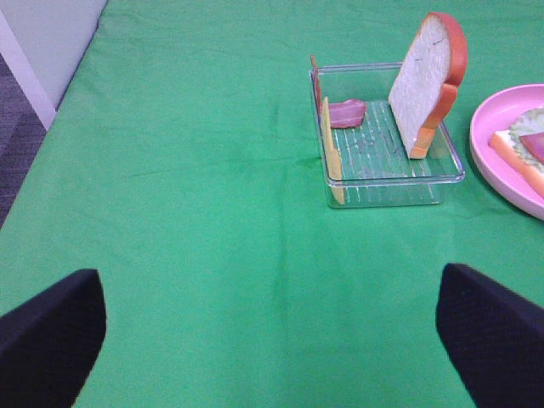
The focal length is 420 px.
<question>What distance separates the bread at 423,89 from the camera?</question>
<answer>approx. 44.6 centimeters</answer>
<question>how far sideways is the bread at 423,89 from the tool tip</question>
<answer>right 16.7 centimeters</answer>
